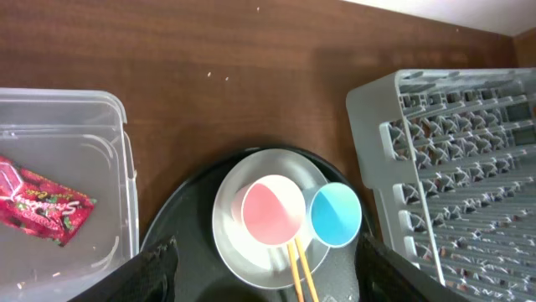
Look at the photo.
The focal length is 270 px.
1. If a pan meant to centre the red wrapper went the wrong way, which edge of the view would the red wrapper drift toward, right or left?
Left
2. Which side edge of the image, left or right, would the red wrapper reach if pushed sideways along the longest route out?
Right
